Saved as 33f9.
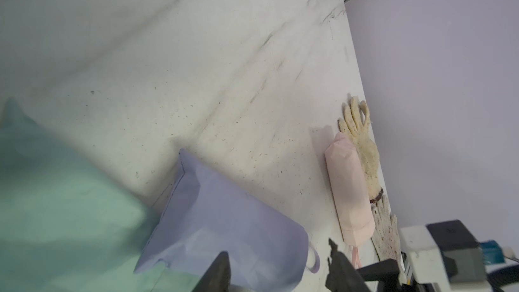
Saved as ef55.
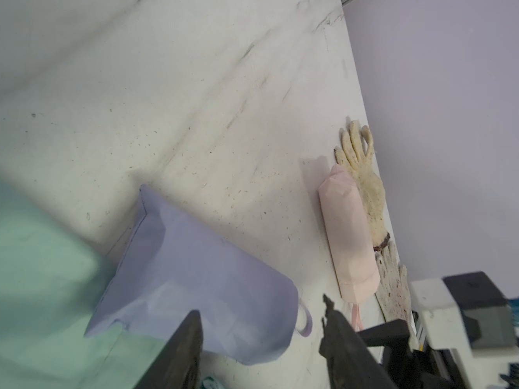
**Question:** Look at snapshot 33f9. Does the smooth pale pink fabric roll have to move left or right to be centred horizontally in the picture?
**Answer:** Left

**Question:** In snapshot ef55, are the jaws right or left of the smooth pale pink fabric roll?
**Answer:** Left

